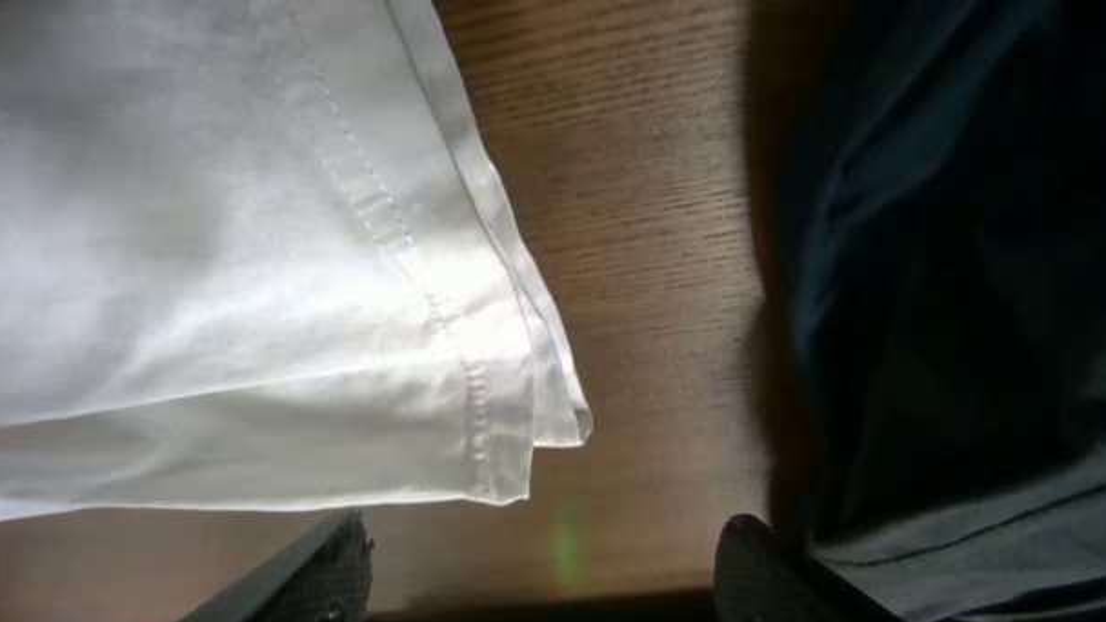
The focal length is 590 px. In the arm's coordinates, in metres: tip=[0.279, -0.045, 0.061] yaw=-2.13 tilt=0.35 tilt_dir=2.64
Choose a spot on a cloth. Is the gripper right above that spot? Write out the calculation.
Cloth: at (266, 339)
Spot straight below the gripper: (538, 263)
Offset right in the image ≈ -0.072 m
Offset up in the image ≈ -0.020 m
Image right, in the arm's axes = (cos(yaw), sin(yaw)) = (cos(-2.13), sin(-2.13)) = (-0.531, -0.848)
Image up, in the arm's axes = (-sin(yaw), cos(yaw)) = (0.848, -0.531)
Move = offset right × image right + offset up × image up = -0.072 × (-0.531, -0.848) + (-0.020) × (0.848, -0.531) = (0.021, 0.072) m
Target = tip + move = (0.279, -0.045) + (0.021, 0.072) = (0.300, 0.027) m
Length of the move = √(0.021² + 0.072²) = 0.075 m
Lined up (within 0.02 m)? 0.075 ≥ 0.02, so no
